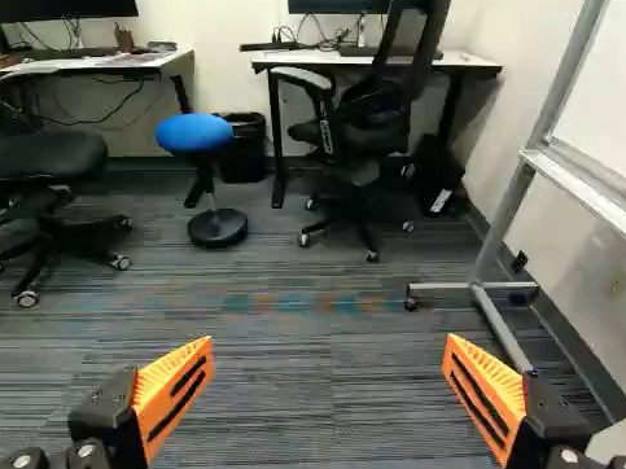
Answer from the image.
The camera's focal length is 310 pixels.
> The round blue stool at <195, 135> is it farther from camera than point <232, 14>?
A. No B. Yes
A
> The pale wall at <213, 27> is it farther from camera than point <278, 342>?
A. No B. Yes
B
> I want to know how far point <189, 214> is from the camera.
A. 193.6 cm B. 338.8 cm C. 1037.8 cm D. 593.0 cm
A
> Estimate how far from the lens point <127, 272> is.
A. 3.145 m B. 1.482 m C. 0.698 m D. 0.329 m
B
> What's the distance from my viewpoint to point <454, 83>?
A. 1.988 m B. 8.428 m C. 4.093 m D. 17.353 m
A
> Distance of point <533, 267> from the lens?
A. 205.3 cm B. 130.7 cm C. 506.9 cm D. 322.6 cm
B
